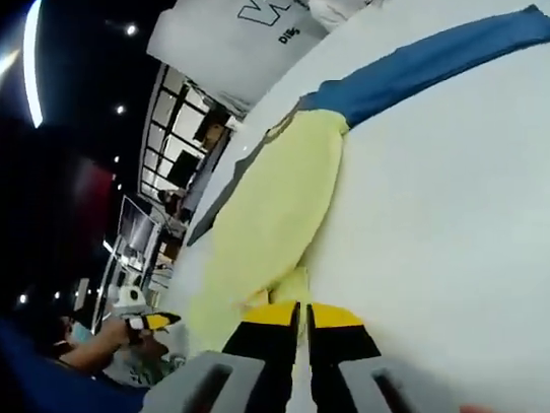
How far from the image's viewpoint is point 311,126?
30.4 centimetres

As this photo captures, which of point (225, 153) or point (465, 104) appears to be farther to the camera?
point (225, 153)

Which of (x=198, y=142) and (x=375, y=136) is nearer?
(x=375, y=136)

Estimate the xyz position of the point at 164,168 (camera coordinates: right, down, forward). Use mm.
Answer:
(-3049, -1009, 5278)

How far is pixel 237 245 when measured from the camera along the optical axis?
320 millimetres

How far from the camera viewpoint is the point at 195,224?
0.841m

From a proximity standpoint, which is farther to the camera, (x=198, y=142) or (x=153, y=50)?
(x=198, y=142)

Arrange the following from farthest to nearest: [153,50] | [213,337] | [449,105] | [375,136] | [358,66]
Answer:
1. [153,50]
2. [358,66]
3. [213,337]
4. [375,136]
5. [449,105]

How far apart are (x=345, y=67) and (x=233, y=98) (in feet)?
8.574

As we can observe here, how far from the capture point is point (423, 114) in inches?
5.31

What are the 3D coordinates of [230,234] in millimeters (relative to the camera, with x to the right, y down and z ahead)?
(-77, 49, 367)

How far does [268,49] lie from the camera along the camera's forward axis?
217.0 centimetres

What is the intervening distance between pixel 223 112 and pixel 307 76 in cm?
239.6

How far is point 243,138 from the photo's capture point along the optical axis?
2.870ft

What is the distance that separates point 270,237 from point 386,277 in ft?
0.492

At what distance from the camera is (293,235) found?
0.660 ft

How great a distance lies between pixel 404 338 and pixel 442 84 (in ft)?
0.668

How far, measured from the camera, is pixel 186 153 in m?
3.096

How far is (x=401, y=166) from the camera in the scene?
0.137 m

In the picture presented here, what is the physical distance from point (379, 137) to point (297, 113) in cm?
24.9

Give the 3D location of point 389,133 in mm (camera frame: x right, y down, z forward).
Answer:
(100, -66, 163)

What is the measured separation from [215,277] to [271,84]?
2.782 metres

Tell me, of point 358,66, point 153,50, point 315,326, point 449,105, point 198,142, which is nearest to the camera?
point 315,326
